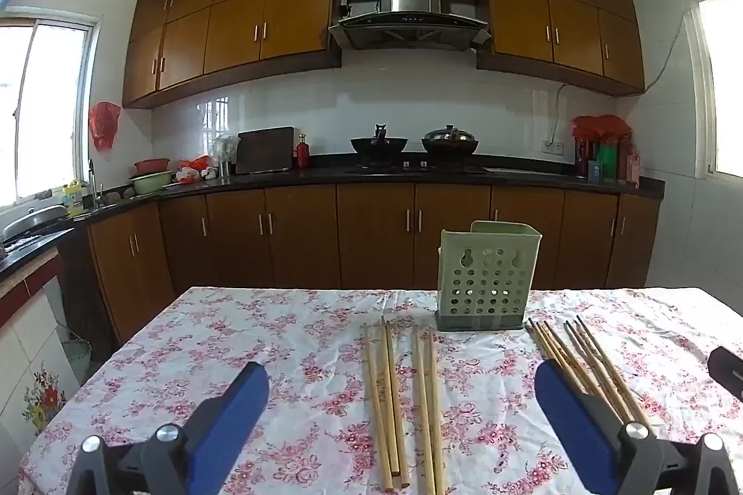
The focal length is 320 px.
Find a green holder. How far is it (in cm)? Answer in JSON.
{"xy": [484, 275], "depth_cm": 40.9}
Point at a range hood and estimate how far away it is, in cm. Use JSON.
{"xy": [408, 9], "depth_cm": 133.5}
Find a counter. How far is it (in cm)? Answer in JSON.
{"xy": [323, 175], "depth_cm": 148.4}
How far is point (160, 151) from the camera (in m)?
1.870
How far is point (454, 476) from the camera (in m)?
0.222
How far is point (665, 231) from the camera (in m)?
1.454
